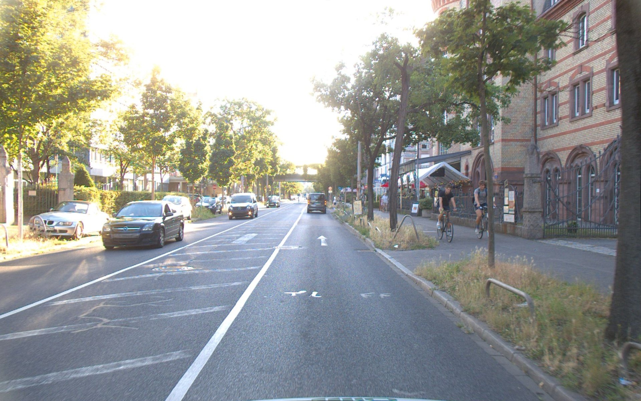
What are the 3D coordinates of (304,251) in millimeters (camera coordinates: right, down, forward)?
(-626, 1496, 15729)

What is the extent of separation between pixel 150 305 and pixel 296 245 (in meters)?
10.4

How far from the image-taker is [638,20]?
4933 millimetres

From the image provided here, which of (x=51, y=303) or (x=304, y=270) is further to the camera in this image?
(x=304, y=270)

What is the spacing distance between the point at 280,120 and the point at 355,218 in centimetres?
4290

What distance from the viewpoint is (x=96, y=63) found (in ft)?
57.2

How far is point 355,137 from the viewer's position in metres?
31.5

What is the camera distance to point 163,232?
1688 centimetres

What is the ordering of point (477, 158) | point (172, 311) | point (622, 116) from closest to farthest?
point (172, 311) < point (622, 116) < point (477, 158)

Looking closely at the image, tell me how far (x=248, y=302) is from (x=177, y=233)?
38.0 ft

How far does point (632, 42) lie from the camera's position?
497cm

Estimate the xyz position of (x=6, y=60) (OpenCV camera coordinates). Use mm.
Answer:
(-8898, -3623, 15033)

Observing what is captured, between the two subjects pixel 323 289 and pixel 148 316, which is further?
pixel 323 289

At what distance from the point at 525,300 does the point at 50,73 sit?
15448 millimetres

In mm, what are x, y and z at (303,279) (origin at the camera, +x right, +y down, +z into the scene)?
(-410, 1483, 10207)

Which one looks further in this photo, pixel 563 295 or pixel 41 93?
pixel 41 93

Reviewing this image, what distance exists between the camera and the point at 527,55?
10.4 m

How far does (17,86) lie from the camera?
15975mm

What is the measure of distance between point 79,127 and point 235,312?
33.1 meters

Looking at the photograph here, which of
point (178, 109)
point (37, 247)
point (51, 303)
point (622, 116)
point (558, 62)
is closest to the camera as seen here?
point (51, 303)

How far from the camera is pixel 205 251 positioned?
15104 millimetres

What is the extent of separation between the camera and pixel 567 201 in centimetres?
2757

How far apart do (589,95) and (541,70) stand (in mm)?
17393
